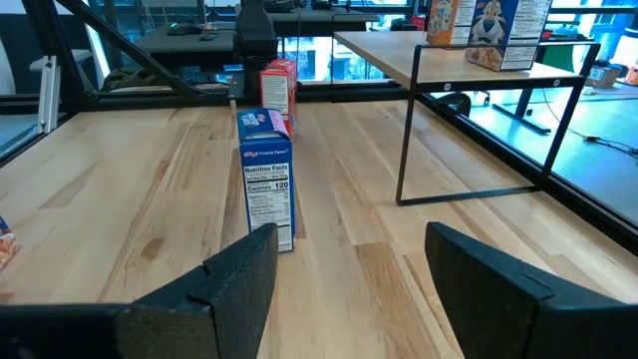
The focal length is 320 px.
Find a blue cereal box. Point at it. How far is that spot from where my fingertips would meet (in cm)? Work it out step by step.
Where the fingertips would meet: at (357, 234), depth ≈ 10.9 cm
Blue cereal box: at (264, 139), depth ≈ 25.6 cm
Forward = object depth - fingertip depth = 25.6 - 10.9 = 14.7 cm
Right of the fingertips ≈ -5.9 cm
Down from the fingertips ≈ -5.0 cm
Straight-line distance = √(forward² + right² + down²) = √(14.7² + (-5.9)² + (-5.0)²) = 16.6 cm
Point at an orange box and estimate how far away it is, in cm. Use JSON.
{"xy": [277, 74], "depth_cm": 45.6}
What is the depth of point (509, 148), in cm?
49.9
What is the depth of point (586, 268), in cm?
30.7
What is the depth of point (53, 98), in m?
0.575
